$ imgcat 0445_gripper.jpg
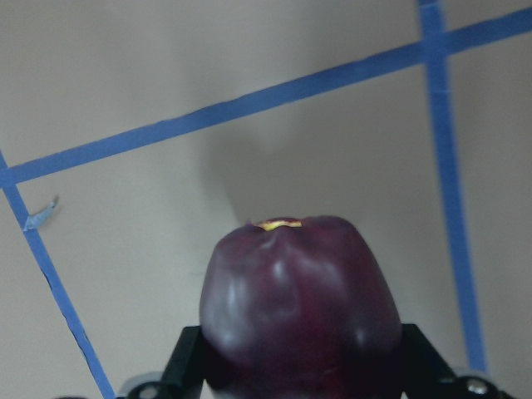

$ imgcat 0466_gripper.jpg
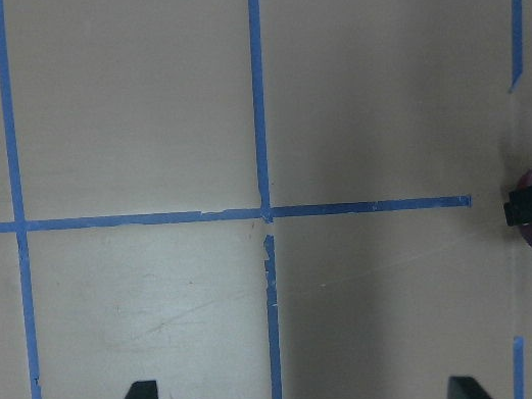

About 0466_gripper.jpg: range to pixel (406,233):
46 centimetres
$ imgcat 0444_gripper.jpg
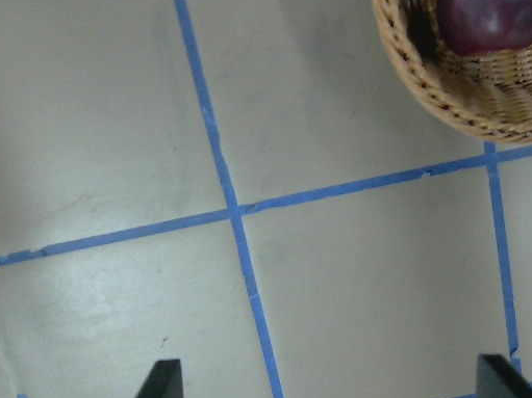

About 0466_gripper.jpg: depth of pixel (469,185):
45 centimetres
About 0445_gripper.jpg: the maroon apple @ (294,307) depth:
12 centimetres
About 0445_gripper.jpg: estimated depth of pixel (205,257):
22 centimetres
